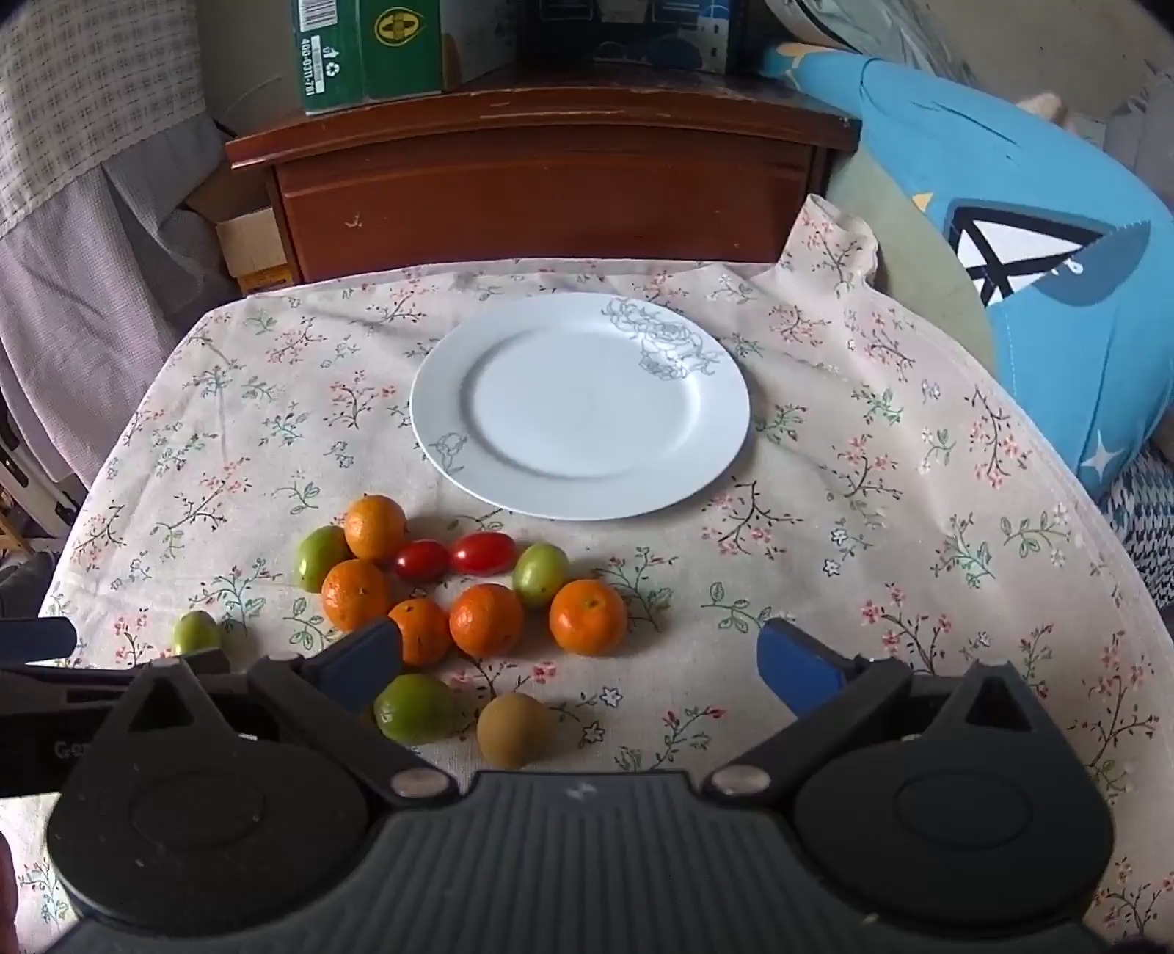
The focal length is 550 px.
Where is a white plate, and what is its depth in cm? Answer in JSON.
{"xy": [572, 405], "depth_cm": 32.9}
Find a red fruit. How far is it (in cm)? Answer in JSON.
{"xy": [422, 561], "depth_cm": 24.8}
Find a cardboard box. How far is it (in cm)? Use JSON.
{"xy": [360, 51], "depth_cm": 25.8}
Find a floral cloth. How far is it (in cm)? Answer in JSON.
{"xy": [894, 508], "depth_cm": 28.0}
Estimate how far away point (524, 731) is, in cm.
18.8
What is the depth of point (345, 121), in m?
0.29
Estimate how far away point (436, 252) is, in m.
0.41
